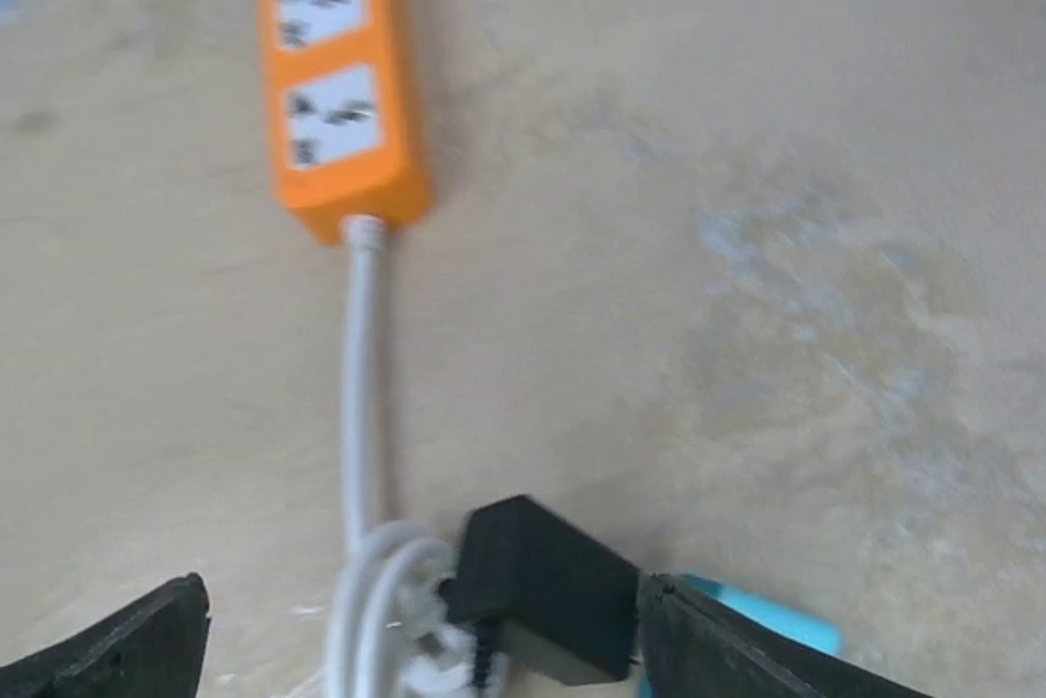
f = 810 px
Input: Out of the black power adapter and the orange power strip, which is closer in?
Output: the black power adapter
